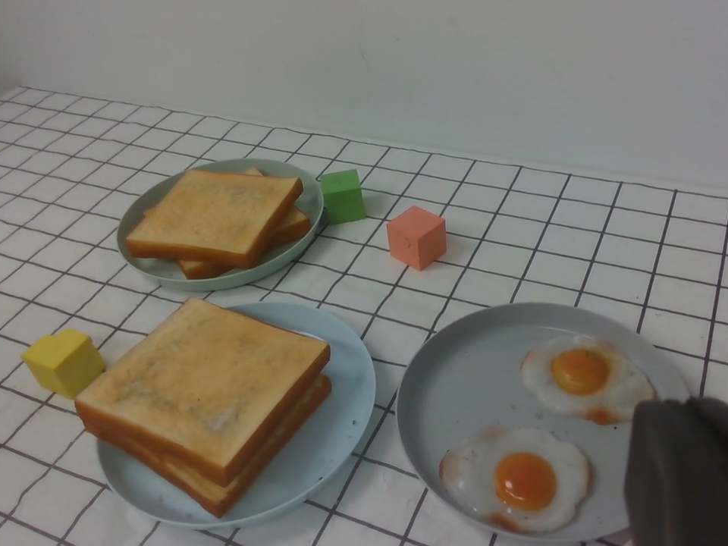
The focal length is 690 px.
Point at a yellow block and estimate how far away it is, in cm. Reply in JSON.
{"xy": [62, 359], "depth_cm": 50.1}
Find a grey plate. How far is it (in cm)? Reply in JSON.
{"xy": [463, 395], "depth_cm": 48.2}
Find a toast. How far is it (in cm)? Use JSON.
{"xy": [197, 393], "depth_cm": 44.2}
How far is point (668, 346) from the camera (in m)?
0.498
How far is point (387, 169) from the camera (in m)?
0.722
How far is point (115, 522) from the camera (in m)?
0.435
